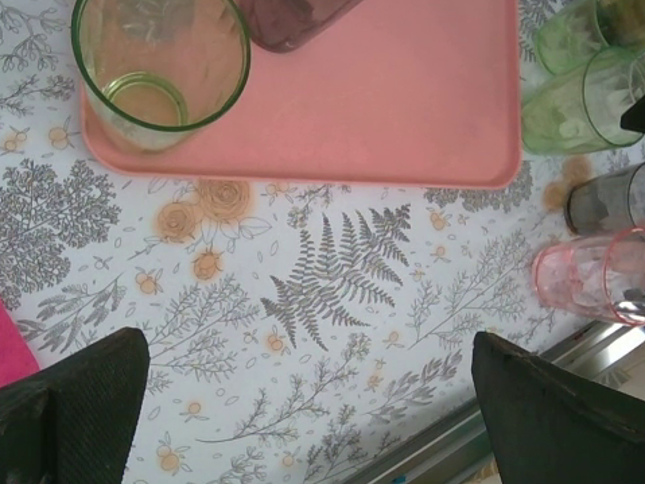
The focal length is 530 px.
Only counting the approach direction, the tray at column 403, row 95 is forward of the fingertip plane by 33.3cm.
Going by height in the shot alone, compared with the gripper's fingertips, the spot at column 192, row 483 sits lower.
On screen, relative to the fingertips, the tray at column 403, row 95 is higher.
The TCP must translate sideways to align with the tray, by 8.1cm to the right.
